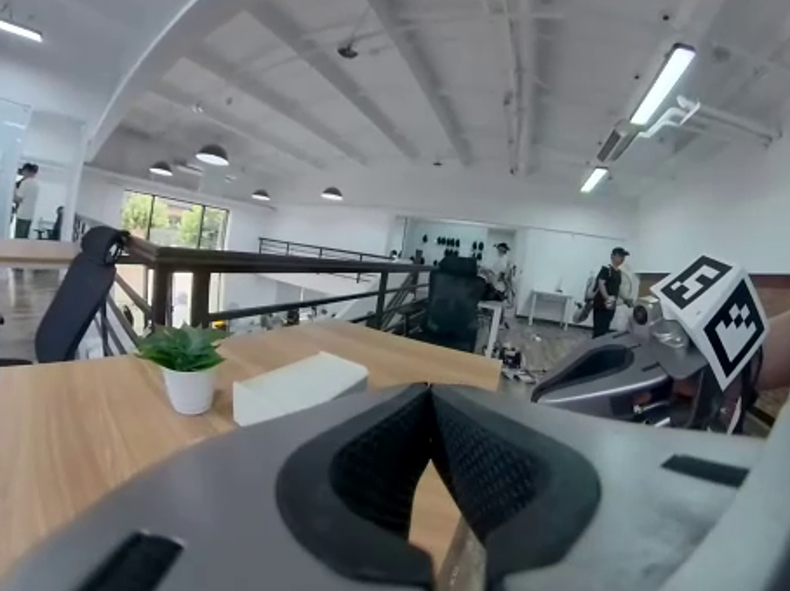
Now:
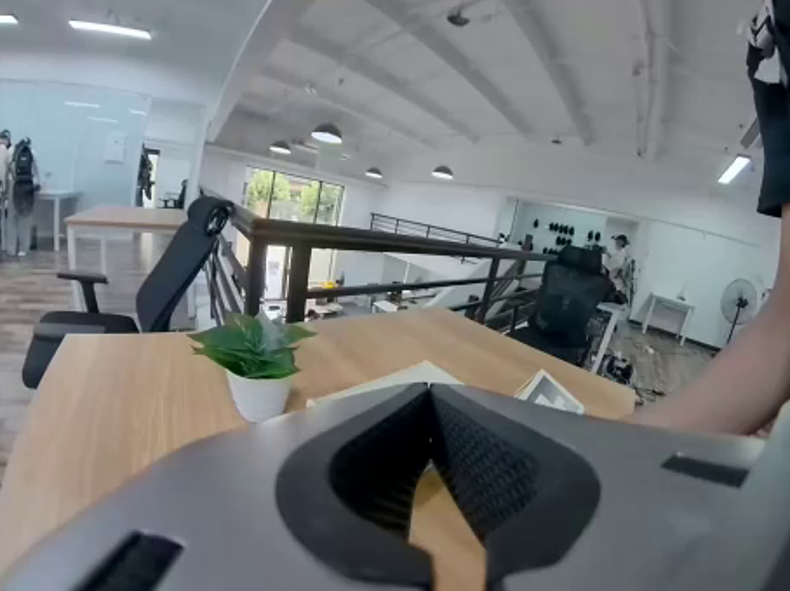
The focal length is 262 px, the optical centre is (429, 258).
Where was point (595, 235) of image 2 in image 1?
[479, 245]
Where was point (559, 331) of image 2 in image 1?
[449, 331]
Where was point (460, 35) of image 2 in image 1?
[349, 65]
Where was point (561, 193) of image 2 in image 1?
[444, 210]
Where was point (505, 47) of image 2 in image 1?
[391, 77]
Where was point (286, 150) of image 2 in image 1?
[167, 172]
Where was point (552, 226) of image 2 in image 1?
[440, 240]
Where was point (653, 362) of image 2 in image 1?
[541, 347]
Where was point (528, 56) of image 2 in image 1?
[412, 86]
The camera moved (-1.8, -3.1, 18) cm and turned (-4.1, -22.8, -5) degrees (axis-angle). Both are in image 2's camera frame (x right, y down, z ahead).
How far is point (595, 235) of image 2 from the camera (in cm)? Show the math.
Same point in image 1: (479, 245)
Lens distortion: too large to triangulate
Depth ~ 488.9 cm
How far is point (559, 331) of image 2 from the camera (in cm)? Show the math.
Same point in image 1: (449, 331)
Lens distortion: too large to triangulate
Depth ~ 185.7 cm
